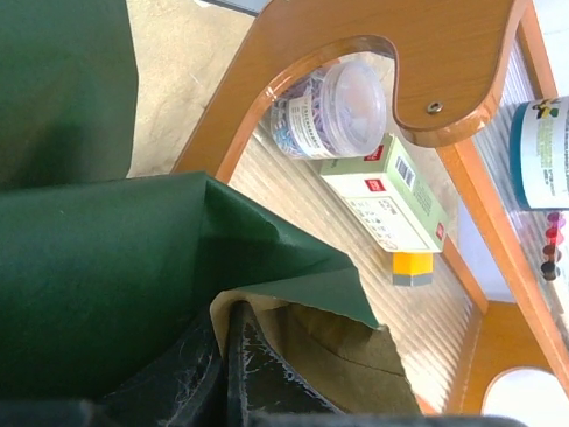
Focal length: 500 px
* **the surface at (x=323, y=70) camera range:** 31.2 cm
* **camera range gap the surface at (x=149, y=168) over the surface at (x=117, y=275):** 15.4 cm
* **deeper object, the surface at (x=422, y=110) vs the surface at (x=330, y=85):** the surface at (x=330, y=85)
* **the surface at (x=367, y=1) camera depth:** 28.3 cm
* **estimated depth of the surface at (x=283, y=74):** 29.3 cm
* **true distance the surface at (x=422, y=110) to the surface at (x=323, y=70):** 11.7 cm
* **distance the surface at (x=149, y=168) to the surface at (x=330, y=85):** 11.8 cm
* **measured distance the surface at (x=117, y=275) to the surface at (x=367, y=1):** 22.2 cm
